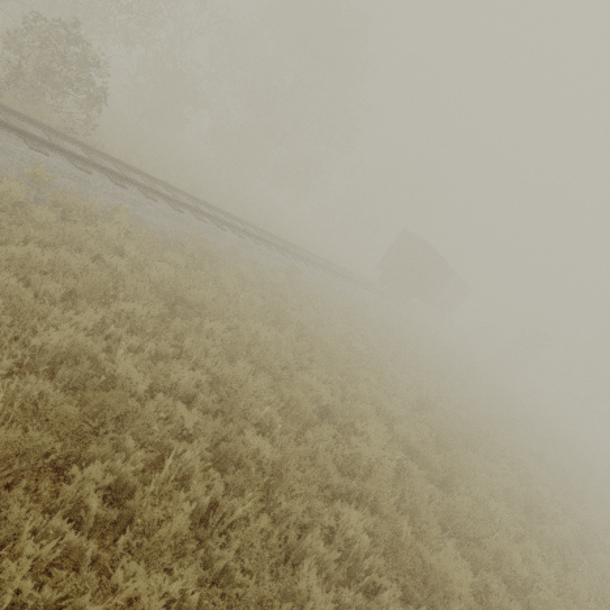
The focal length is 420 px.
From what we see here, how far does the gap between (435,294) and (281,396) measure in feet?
98.7

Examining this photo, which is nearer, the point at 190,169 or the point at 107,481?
the point at 107,481

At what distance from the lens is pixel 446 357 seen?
80.0ft

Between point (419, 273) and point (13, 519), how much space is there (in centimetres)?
2878

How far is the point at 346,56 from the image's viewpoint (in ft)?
111

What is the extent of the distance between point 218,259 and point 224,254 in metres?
0.46

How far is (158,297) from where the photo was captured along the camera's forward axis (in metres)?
8.14

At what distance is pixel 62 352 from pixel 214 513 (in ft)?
8.81

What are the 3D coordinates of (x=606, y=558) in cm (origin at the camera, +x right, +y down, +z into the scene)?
(768, 642, 1028)

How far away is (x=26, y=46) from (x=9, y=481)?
44.2 ft

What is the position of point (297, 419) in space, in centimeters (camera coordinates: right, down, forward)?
(-10, 190, 707)

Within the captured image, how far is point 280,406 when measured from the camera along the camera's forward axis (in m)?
7.22

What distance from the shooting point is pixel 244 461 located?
17.3 ft

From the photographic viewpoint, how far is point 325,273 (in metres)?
21.2

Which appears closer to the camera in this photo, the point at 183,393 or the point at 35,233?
the point at 183,393

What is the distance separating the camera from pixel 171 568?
3.86 metres

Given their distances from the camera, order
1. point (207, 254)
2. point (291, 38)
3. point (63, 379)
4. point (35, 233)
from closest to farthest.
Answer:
point (63, 379) → point (35, 233) → point (207, 254) → point (291, 38)

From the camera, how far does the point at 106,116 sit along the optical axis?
23.4 metres

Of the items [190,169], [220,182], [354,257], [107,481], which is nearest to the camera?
[107,481]

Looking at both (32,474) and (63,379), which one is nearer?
(32,474)
